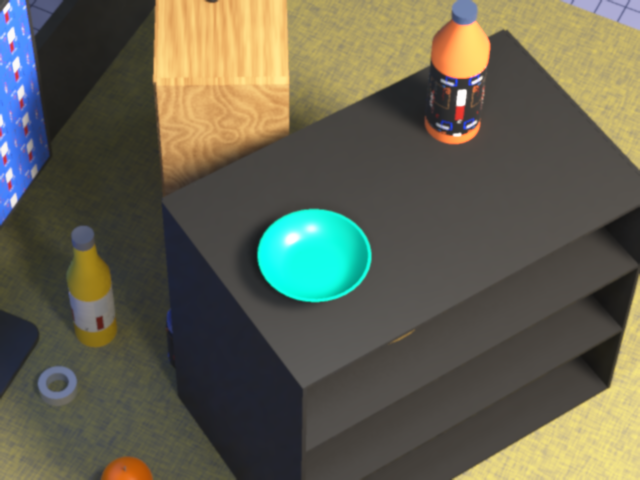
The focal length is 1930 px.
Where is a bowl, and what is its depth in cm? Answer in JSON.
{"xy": [314, 255], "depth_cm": 229.3}
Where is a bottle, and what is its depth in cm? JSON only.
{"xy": [90, 292], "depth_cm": 264.4}
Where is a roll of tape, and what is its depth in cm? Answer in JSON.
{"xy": [61, 395], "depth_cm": 268.5}
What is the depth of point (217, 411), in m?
2.559
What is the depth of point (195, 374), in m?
2.571
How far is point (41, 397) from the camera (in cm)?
270.3
